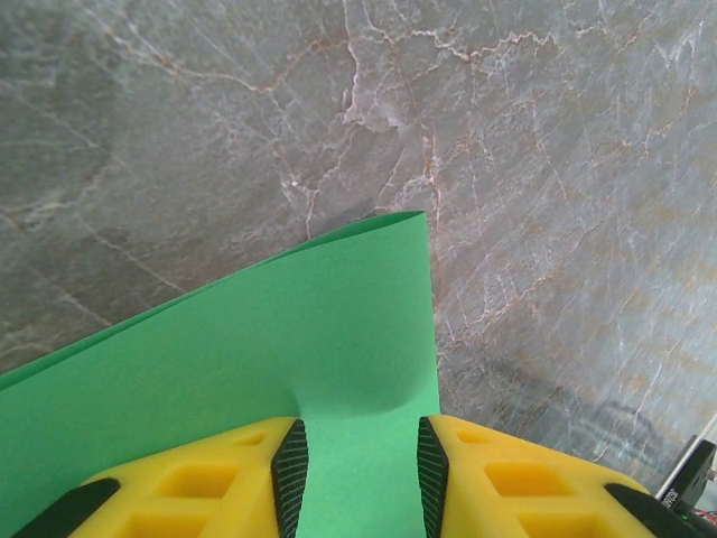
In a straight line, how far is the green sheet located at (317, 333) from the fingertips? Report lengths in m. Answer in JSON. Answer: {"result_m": 0.025}
